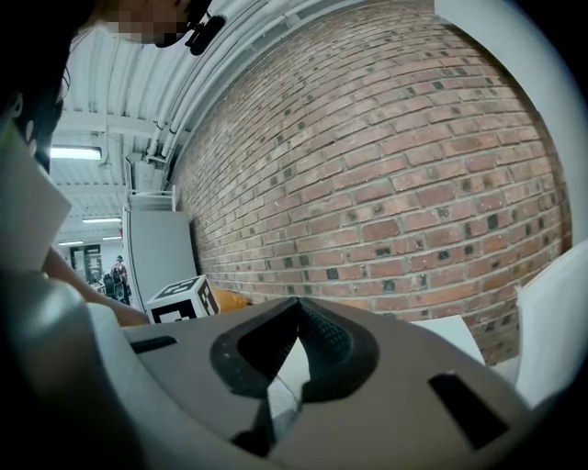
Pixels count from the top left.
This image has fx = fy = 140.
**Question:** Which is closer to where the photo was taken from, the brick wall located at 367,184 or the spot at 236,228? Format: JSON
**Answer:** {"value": "brick wall located at 367,184"}

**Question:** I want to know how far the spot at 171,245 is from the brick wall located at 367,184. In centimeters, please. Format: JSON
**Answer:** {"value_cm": 134.8}

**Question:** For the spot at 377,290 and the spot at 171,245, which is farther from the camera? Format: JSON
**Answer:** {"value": "spot at 171,245"}

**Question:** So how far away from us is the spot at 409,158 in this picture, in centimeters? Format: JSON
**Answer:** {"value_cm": 30.9}

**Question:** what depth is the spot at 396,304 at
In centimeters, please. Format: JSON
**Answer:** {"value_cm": 35.0}

